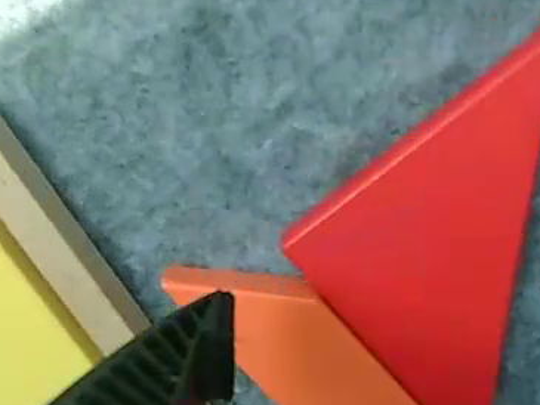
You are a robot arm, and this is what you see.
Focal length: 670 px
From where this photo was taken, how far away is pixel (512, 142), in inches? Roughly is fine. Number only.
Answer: 5
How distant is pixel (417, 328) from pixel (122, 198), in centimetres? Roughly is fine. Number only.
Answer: 7
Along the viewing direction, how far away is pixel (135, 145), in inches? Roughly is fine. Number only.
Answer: 5
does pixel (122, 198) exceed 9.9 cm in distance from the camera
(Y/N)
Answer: Y.
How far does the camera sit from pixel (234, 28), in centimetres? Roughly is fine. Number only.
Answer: 13
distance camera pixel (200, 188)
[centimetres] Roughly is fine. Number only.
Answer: 14
